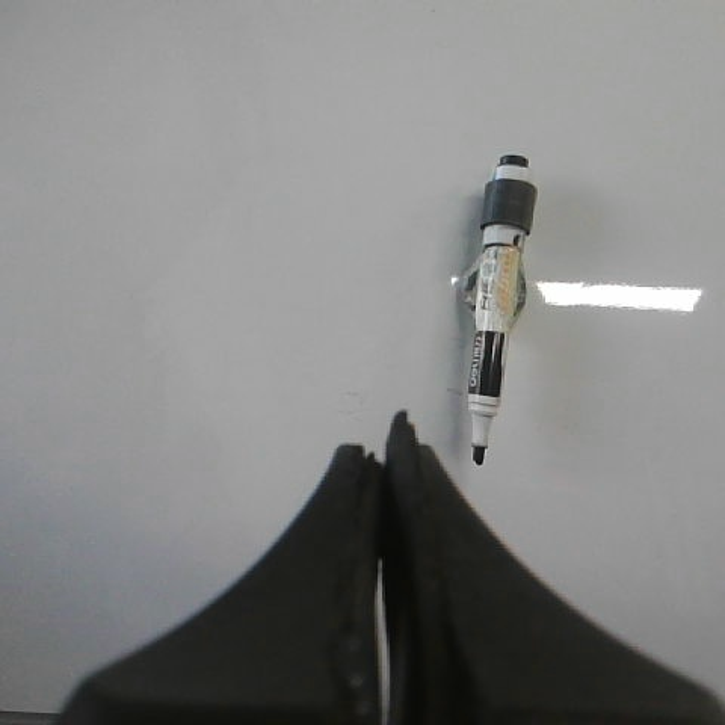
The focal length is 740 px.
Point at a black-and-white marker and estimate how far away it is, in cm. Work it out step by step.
Location: (496, 307)
Edges: (478, 462), (514, 156)
Size in pixels = √((514 - 478)² + (462 - 156)²) = 308 px
Physical size ≈ 13.9 cm
Depth = focal length · physical size / size in pixels = 740 · 13.9 / 308 = 33.4 cm
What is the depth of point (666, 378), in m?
0.349
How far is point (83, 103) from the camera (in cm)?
36.3
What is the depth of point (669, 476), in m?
0.347
